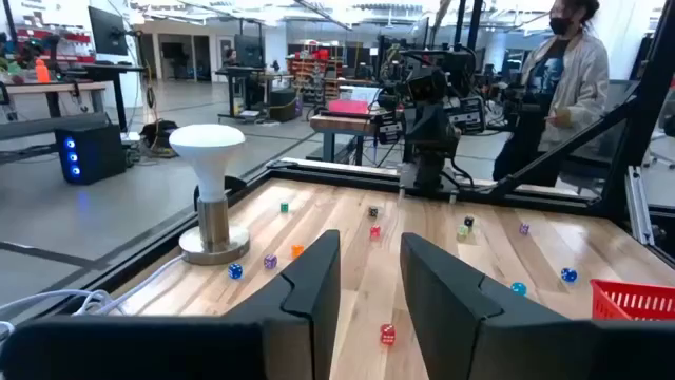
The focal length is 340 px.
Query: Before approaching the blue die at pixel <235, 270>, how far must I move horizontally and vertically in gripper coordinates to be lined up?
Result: 13.8 cm to the left and 17.6 cm down
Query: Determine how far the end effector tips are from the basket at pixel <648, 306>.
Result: 43.0 cm
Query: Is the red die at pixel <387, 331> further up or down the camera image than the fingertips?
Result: Down
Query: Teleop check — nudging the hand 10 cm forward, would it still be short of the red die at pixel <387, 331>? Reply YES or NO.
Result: YES
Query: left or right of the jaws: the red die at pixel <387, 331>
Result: Right
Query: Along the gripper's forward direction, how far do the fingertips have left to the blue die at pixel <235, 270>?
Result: 26.1 cm
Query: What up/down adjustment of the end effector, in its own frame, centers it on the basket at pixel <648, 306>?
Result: 18.7 cm down
